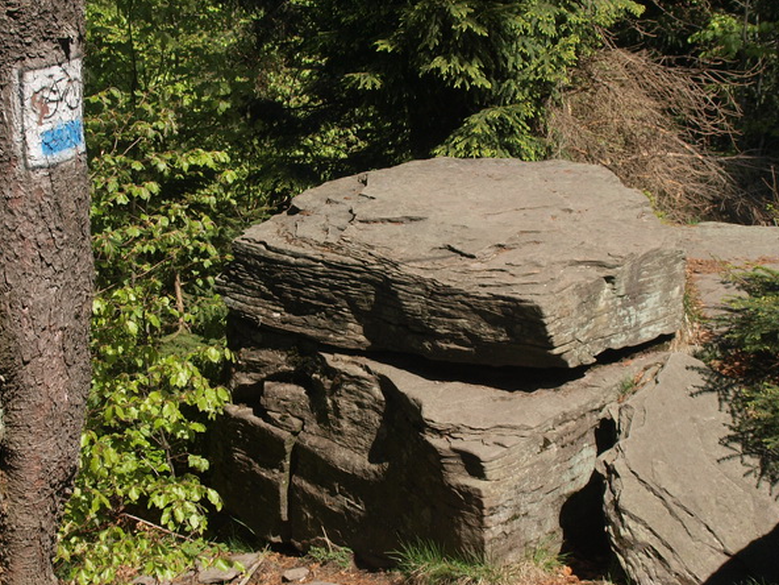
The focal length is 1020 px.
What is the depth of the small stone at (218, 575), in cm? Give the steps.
Edge pixels: (196, 575), (239, 575)
True size ~ 25.4 cm
Size in pixels = 239 - 196 = 43 px
Distance = focal length * true size / size in pixels = 1020 * 25.4 / 43 = 602.5 cm
